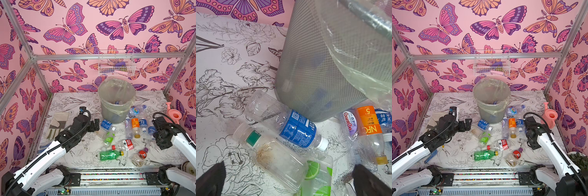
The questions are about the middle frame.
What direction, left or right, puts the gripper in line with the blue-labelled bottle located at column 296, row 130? right
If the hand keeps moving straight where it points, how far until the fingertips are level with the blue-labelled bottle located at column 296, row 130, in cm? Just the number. 16.5
